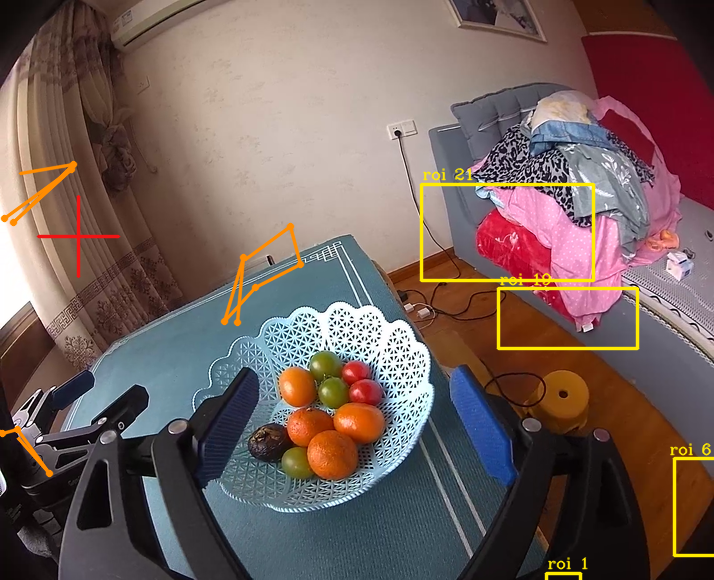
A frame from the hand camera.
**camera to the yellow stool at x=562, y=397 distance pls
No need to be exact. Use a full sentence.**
The yellow stool at x=562, y=397 lies at roughly 25 inches from the camera.

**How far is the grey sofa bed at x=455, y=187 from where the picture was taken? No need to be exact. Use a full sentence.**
The distance from the camera to the grey sofa bed at x=455, y=187 comes out to 56 inches.

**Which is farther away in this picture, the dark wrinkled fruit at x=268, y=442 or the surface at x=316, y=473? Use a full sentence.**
Of the dark wrinkled fruit at x=268, y=442 and the surface at x=316, y=473, the one sitting further away is the dark wrinkled fruit at x=268, y=442.

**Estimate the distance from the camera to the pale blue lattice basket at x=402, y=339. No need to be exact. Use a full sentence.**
In this image, the depth of the pale blue lattice basket at x=402, y=339 is roughly 10 inches.

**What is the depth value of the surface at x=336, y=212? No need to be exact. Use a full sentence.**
The distance from the camera to the surface at x=336, y=212 comes out to 59 inches.

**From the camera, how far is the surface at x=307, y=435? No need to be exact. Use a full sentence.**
In this image, the depth of the surface at x=307, y=435 is roughly 7 inches.

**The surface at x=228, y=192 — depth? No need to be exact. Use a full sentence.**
The estimated depth of the surface at x=228, y=192 from the camera is 51 inches.

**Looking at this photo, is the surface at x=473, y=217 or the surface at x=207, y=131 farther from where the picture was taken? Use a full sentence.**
From the camera's viewpoint, the farther of the surface at x=473, y=217 and the surface at x=207, y=131 is the surface at x=473, y=217.

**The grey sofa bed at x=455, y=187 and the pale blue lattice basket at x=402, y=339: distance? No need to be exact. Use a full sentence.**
The pale blue lattice basket at x=402, y=339 lies at a distance from the grey sofa bed at x=455, y=187 of about 57 inches.

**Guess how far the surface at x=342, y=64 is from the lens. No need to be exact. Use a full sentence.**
Along the camera's viewing axis, the surface at x=342, y=64 is 44 inches out.

